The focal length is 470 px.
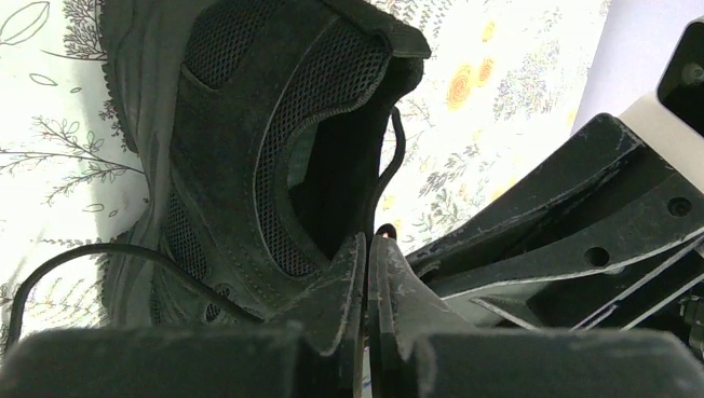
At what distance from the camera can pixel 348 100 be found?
0.463 ft

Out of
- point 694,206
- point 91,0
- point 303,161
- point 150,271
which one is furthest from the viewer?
point 303,161

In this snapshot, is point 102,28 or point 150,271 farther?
point 150,271

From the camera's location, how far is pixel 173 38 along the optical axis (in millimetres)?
160

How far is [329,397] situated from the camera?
5.1cm

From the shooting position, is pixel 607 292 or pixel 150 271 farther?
pixel 150 271

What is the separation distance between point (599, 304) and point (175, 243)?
0.17 metres

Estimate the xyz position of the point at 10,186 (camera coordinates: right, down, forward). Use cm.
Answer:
(-13.1, -0.5, 18.5)

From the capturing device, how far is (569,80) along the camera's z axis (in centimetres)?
61.0

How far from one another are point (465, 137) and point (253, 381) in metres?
0.44

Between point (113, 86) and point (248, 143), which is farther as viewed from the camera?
point (113, 86)

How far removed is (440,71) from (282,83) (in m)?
0.25

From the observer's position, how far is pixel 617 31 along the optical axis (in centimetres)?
63.3

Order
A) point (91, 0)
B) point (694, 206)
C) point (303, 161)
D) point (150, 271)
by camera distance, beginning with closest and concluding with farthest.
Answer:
point (694, 206)
point (91, 0)
point (150, 271)
point (303, 161)

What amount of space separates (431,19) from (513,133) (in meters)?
0.25

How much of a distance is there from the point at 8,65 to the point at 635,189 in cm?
23.3

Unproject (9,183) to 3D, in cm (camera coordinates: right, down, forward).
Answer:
(-13.1, -0.6, 18.4)

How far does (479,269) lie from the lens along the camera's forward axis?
160mm

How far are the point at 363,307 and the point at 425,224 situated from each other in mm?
378

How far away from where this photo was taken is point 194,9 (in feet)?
0.51

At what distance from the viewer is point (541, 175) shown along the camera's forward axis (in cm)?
18.0

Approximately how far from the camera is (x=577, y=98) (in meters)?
0.67

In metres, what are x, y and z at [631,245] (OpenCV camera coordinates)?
(0.098, 0.016, 0.157)
